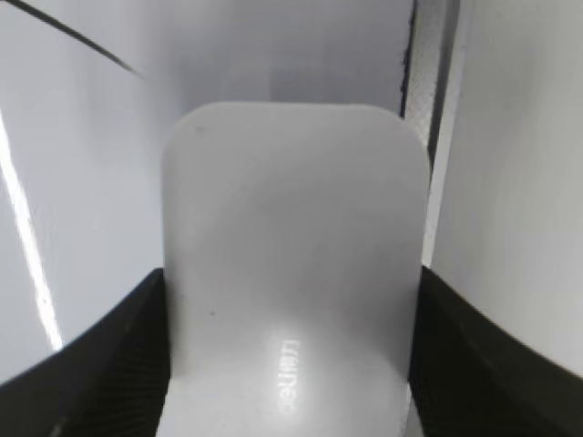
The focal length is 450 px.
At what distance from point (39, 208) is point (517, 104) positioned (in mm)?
184

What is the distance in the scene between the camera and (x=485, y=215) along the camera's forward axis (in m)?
0.180

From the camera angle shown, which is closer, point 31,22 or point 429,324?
point 429,324

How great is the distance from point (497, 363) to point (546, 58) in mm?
126

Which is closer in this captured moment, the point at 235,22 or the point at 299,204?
the point at 299,204

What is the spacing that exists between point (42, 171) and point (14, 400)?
0.404 feet

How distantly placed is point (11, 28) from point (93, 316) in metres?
0.116

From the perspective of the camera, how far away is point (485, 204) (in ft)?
0.586

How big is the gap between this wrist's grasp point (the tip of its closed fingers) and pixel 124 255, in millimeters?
91

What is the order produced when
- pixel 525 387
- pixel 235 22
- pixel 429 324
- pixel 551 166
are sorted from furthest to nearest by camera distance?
pixel 551 166
pixel 235 22
pixel 429 324
pixel 525 387

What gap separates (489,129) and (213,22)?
10.6cm

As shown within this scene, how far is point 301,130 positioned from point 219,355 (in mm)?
57

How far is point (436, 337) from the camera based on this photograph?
0.091 metres

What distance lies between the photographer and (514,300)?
7.70 inches

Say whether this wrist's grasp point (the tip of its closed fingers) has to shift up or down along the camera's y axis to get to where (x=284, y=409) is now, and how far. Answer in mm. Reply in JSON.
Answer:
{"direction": "down", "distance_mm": 25}

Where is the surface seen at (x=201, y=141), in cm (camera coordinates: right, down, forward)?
(-2.0, -1.3, 9.8)

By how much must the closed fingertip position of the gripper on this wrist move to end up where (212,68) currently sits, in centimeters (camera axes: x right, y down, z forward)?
(-2.6, -7.1, 3.2)

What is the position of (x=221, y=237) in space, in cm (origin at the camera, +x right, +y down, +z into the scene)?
(-1.6, 0.8, 10.1)

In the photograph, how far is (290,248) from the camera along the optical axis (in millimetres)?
102

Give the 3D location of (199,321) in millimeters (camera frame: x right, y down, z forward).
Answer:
(-22, 28, 105)

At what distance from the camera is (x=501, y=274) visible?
0.191 metres

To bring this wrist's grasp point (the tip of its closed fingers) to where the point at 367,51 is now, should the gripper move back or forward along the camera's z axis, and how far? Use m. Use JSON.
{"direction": "forward", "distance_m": 0.027}

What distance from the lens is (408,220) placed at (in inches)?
4.00

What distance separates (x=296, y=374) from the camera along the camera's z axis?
0.108 metres

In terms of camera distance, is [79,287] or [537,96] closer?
[537,96]

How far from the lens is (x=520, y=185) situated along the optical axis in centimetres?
17.5

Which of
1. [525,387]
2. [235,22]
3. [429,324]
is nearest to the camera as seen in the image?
[525,387]
